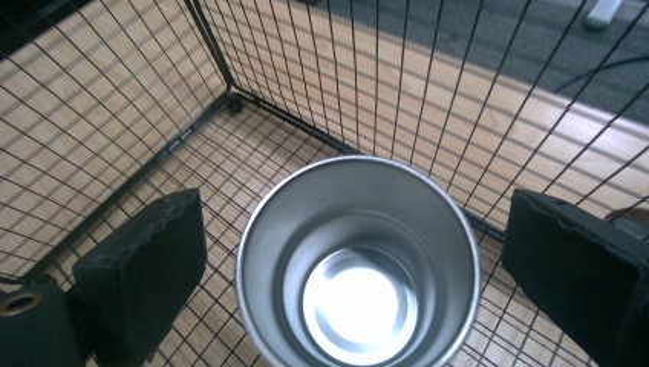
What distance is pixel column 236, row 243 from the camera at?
0.214 meters
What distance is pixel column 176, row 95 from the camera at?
0.287 meters
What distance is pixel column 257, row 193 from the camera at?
0.230 meters
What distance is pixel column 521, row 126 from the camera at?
0.229 meters
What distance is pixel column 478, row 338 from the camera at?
0.167 meters
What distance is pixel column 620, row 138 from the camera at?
0.213 meters
